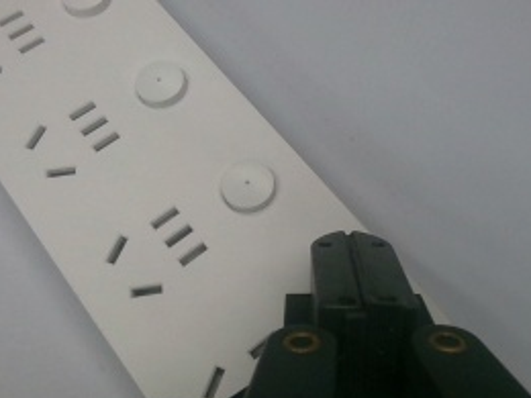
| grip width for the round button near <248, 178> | 1.4 centimeters |
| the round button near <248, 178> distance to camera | 11.6 centimeters |
